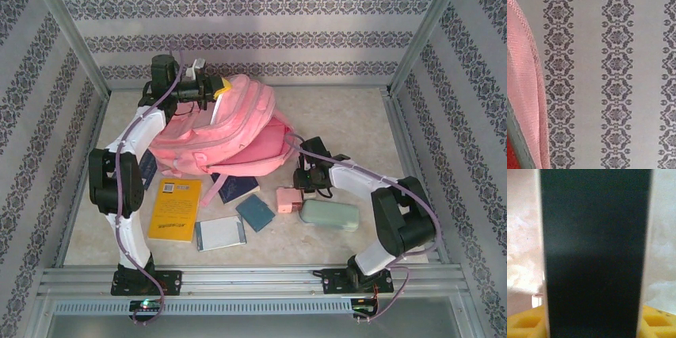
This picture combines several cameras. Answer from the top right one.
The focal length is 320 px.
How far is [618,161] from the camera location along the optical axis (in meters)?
0.786

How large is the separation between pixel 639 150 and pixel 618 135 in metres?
0.061

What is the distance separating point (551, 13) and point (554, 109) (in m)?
0.226

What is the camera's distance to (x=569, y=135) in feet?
2.565

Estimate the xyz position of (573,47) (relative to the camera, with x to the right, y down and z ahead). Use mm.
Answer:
(-44, -85, 753)

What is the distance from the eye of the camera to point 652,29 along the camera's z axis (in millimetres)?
740

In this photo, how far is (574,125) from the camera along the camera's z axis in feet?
2.553

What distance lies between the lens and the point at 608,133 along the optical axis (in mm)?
777

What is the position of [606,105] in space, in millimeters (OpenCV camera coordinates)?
(34, 50, 768)

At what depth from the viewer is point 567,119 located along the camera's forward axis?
0.776 meters

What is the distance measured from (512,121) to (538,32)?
699mm

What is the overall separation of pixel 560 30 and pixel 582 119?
8.59 inches

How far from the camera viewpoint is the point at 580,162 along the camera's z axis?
79.0 centimetres

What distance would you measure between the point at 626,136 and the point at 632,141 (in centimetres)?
1.7

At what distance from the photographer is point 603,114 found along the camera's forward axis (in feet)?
2.530

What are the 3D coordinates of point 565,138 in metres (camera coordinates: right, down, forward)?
(-0.066, 0.134, 0.783)

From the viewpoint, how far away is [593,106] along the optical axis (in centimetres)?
76.9

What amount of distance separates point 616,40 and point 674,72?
0.150 meters
